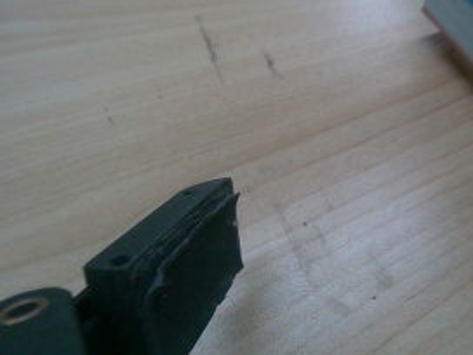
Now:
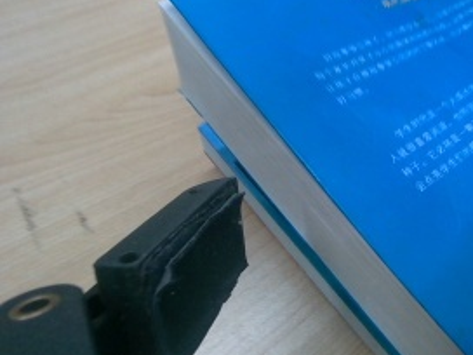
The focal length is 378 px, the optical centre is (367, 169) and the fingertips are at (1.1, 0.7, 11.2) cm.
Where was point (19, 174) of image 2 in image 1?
[202, 4]
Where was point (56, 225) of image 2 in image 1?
[241, 61]
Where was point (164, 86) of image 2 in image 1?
out of view
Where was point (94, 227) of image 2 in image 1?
[283, 72]
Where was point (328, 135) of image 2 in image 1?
out of view
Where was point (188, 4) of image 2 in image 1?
out of view
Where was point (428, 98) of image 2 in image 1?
out of view
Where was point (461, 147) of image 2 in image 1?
out of view
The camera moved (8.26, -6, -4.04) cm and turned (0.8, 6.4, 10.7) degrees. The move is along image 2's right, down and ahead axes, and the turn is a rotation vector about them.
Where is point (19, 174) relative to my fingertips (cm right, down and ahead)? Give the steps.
Same point in image 1: (202, 4)
Lens distortion: small
With the camera's turn undone = (202, 4) rotated by (-0.8, -6.4, -10.7) degrees = (121, 40)
Shift in y = 40 - 174 = -134 px
Pixels from centre = 40 - 169 = -129 px
Depth = (focal length · move down - pixels from centre · move ahead) / shift = (378 · (-6) - (-129) · (-4.04)) / (-134) = (-2268 - 521.16) / (-134) = -2789.16 / (-134) = 20.8 cm
Right of the camera ≈ -19.4 cm
Down from the camera ≈ 0.3 cm
From the fingertips = (right, down, depth) - fingertips = (-19.4, 0.3, 20.8) - (1.1, 0.7, 11.2) = (-20.5, -0.4, 9.6) cm
Between the fingers? no
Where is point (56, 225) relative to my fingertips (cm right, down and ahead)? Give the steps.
Same point in image 1: (241, 61)
Lens distortion: small
With the camera's turn undone = (241, 61) rotated by (-0.8, -6.4, -10.7) degrees = (174, 92)
Shift in y = 92 - 225 = -133 px
Pixels from centre = 92 - 169 = -77 px
Depth = (focal length · move down - pixels from centre · move ahead) / shift = (378 · (-6) - (-77) · (-4.04)) / (-133) = (-2268 - 311.08) / (-133) = -2579.08 / (-133) = 19.4 cm
Right of the camera ≈ -16.2 cm
Down from the camera ≈ 2.9 cm
From the fingertips = (right, down, depth) - fingertips = (-16.2, 2.9, 19.4) - (1.1, 0.7, 11.2) = (-17.3, 2.2, 8.2) cm
Between the fingers? no
